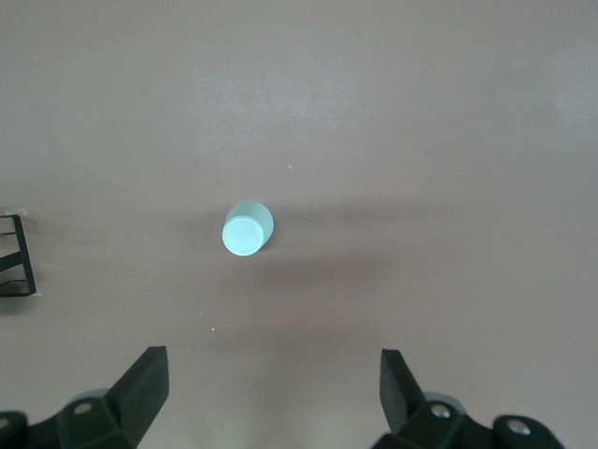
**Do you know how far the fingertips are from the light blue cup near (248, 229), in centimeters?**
33.4

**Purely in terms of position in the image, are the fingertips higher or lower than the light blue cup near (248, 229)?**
lower

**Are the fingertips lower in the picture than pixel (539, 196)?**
yes

